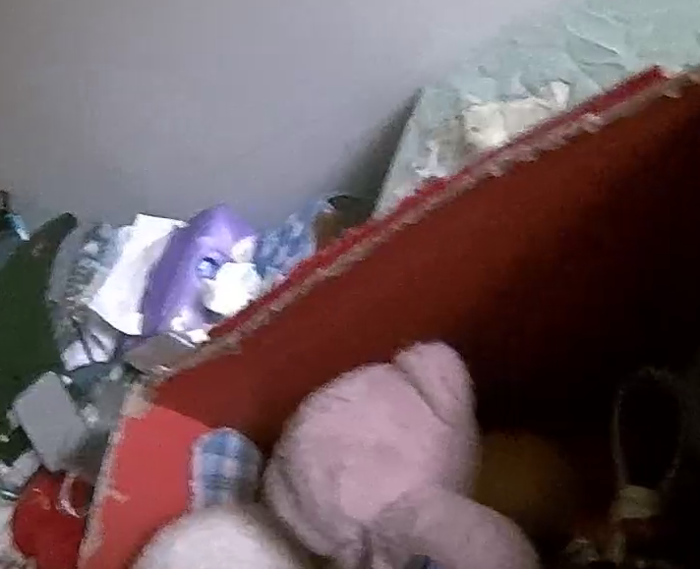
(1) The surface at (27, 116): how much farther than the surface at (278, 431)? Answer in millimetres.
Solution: 474 mm
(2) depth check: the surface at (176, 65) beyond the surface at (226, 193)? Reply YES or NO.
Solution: NO
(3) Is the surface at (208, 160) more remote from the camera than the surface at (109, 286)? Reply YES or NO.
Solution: YES
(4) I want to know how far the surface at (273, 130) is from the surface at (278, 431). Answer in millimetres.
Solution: 469 mm
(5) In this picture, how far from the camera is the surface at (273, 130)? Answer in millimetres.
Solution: 713 mm
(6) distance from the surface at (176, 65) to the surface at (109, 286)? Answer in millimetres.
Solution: 216 mm
